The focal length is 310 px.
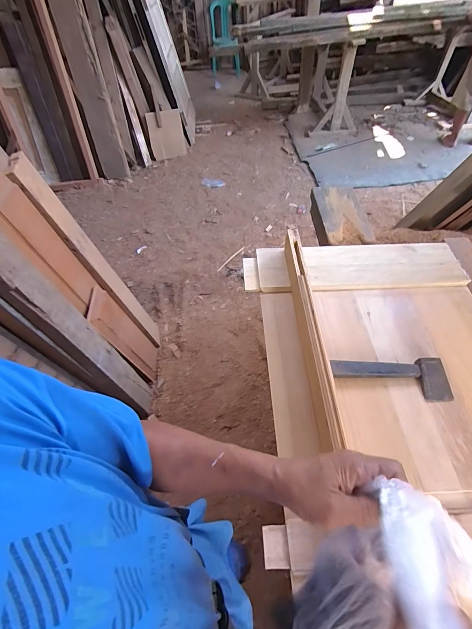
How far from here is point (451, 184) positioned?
1.502 metres

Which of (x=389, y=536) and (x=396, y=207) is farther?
(x=396, y=207)

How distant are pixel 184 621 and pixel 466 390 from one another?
33.18 inches

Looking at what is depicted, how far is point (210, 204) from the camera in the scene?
2.537 metres

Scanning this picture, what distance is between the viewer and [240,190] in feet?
8.754

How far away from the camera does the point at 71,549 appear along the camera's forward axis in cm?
20.8

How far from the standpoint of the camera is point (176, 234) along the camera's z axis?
2.373m

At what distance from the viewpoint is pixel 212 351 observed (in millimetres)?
1737

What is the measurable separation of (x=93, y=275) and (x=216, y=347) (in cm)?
75.8

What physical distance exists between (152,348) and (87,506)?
1446mm

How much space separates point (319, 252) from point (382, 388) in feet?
1.682

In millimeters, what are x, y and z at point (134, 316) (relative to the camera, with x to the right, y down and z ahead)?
(-495, 9, 1535)

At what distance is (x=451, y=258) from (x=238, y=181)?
2067 mm

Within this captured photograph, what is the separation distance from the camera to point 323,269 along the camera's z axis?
1.077m

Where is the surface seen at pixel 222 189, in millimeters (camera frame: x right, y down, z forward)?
(-112, -1070, 2695)

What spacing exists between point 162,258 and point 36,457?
2.079m

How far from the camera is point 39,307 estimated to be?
91.4 cm

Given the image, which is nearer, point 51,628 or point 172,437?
point 51,628

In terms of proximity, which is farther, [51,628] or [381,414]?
[381,414]

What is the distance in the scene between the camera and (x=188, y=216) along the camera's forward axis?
245.2cm

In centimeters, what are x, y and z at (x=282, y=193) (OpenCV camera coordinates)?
(36.8, -96.5, 250.4)

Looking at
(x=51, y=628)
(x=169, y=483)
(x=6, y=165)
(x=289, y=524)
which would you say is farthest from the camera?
(x=6, y=165)

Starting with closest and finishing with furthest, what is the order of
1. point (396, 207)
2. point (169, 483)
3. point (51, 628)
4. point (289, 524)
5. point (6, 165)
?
point (51, 628)
point (169, 483)
point (289, 524)
point (6, 165)
point (396, 207)
